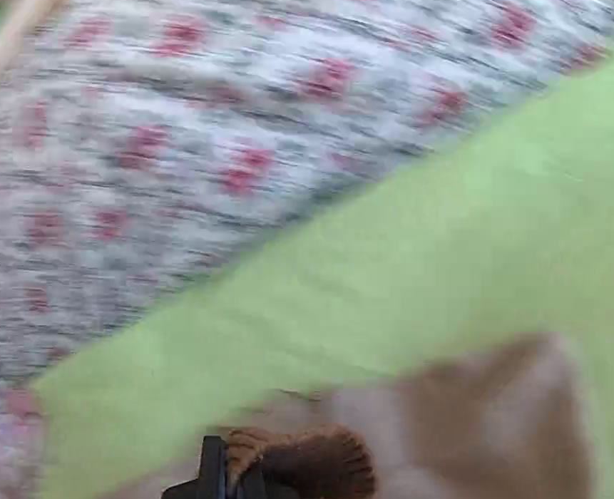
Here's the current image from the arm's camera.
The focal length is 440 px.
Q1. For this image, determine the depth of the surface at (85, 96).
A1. 14.4 inches

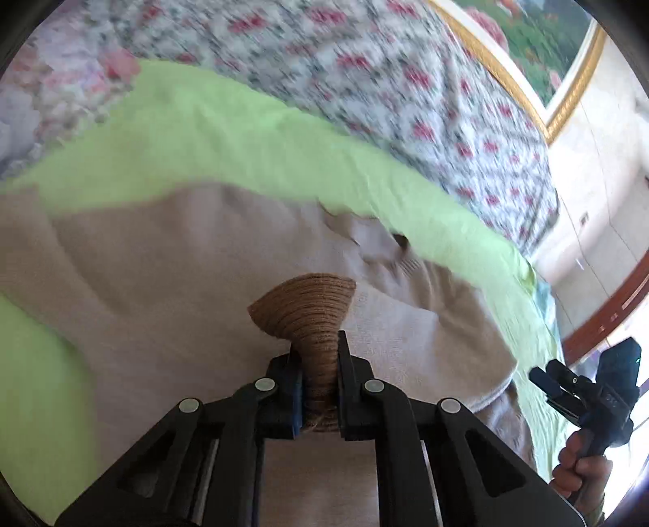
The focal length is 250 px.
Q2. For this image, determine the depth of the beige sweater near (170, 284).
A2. 6.3 inches

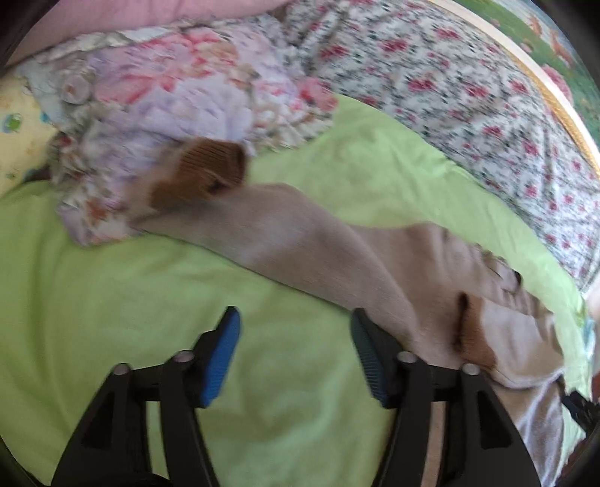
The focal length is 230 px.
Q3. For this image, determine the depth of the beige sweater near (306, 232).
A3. 7.8 inches

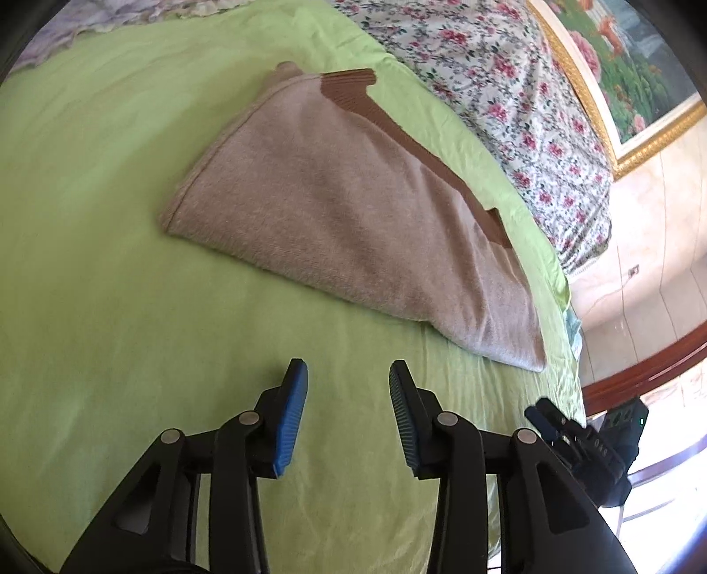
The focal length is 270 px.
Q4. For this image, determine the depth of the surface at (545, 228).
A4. 26.5 inches

